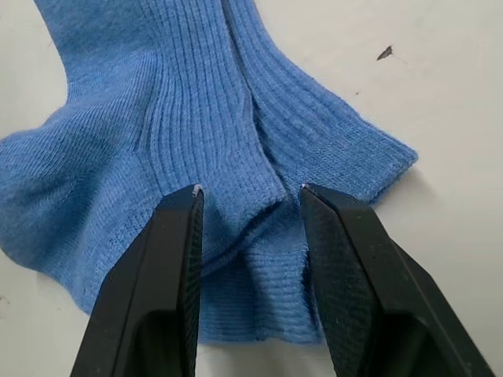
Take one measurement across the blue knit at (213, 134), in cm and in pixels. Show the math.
True span ≈ 10.8 cm
Endpoints: (61, 108), (406, 169)
Apparent span = √((406 - 61)² + (169 - 108)²) = 350 px
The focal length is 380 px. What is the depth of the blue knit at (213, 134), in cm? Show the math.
Depth = focal length · true span / apparent span = 380 · 10.8 / 350 = 11.7 cm
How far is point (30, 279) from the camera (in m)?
0.13
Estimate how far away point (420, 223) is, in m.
0.10
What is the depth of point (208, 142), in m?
0.12
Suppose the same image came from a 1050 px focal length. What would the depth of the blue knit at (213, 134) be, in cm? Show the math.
Depth = focal length · true span / apparent span = 1050 · 10.8 / 350 = 32.4 cm
